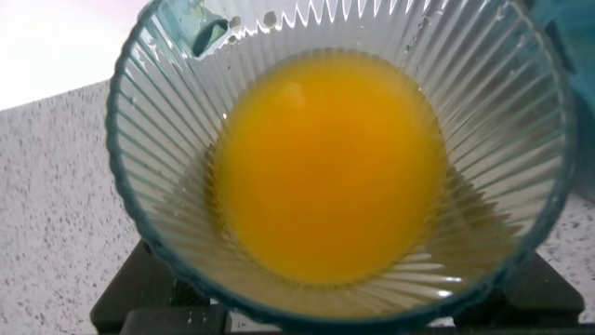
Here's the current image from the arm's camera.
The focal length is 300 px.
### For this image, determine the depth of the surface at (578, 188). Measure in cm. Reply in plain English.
The surface at (578, 188) lies at roughly 18.0 cm from the camera.

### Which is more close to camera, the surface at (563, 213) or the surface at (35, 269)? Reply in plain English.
From the camera's viewpoint, the closer of the surface at (563, 213) and the surface at (35, 269) is the surface at (563, 213).

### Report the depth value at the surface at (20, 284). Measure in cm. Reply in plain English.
Looking through the camera, the surface at (20, 284) is about 25.0 cm away.

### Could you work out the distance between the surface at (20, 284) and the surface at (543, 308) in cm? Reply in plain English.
Going straight from the surface at (20, 284) to the surface at (543, 308) covers 34.5 cm.

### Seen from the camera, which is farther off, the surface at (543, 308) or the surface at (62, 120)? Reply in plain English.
Of the surface at (543, 308) and the surface at (62, 120), the one farther from the camera is the surface at (62, 120).

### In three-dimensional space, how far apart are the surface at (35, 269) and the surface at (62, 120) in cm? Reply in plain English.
In the real scene, the surface at (35, 269) and the surface at (62, 120) are separated by 14.1 cm, point to point.

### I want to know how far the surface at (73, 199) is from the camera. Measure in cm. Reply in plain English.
Seen from the camera, the surface at (73, 199) lies at a depth of 26.5 cm.

